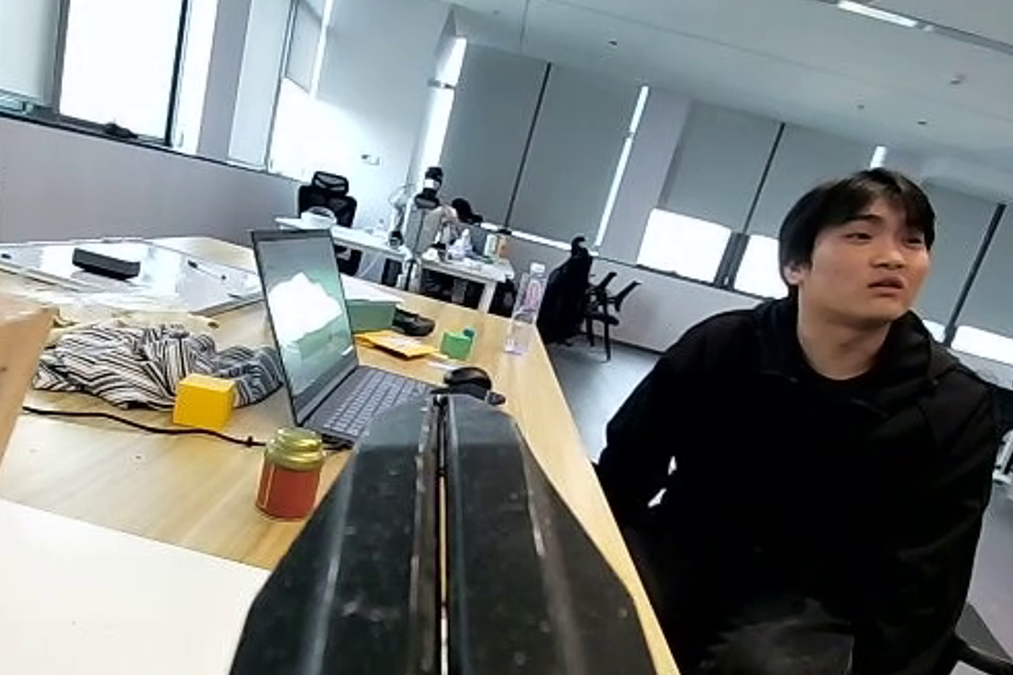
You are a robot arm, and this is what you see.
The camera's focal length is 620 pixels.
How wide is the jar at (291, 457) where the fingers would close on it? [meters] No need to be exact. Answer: 0.05 meters.
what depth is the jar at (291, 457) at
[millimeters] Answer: 558 millimeters.
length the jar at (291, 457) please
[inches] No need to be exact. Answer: 3 inches.
